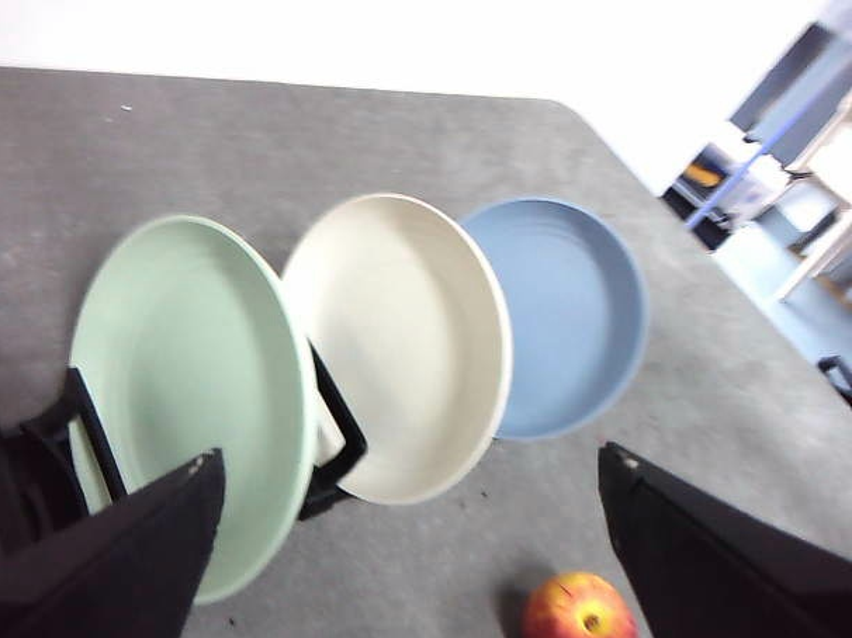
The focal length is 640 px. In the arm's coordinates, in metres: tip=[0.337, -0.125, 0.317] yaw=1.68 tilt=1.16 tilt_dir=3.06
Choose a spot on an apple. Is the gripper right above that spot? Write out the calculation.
Apple: pixel (579, 626)
Going straight down, the gripper lands: below the picture
Gap right in the picture ≈ 0.219 m
Gap up in the picture ≈ 0.078 m
Picture right, in the arm's axes = (cos(yaw), sin(yaw)) = (cos(1.68), sin(1.68)) = (-0.109, 0.994)
Picture up, in the arm's axes = (-sin(yaw), cos(yaw)) = (-0.994, -0.109)
Move = gap right × picture right + gap up × picture up = 0.219 × (-0.109, 0.994) + 0.078 × (-0.994, -0.109) = (-0.101, 0.209) m
New position = tip + move = (0.337, -0.125) + (-0.101, 0.209) = (0.236, 0.084) m
Length of the move = √((-0.101)² + 0.209²) = 0.232 m
Lined up (within 0.02 m)? 0.232 ≥ 0.02, so no
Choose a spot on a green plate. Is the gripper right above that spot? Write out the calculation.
Green plate: pixel (183, 394)
Going straight down, the gripper lands: below the picture
Gap right in the picture ≈ -0.054 m
Gap up in the picture ≈ 0.158 m
Picture right, in the arm's axes = (cos(yaw), sin(yaw)) = (cos(1.68), sin(1.68)) = (-0.109, 0.994)
Picture up, in the arm's axes = (-sin(yaw), cos(yaw)) = (-0.994, -0.109)
Move = gap right × picture right + gap up × picture up = -0.054 × (-0.109, 0.994) + 0.158 × (-0.994, -0.109) = (-0.151, -0.071) m
New position = tip + move = (0.337, -0.125) + (-0.151, -0.071) = (0.186, -0.196) m
Length of the move = √((-0.151)² + (-0.071)²) = 0.167 m
Lined up (within 0.02 m)? 0.167 ≥ 0.02, so no
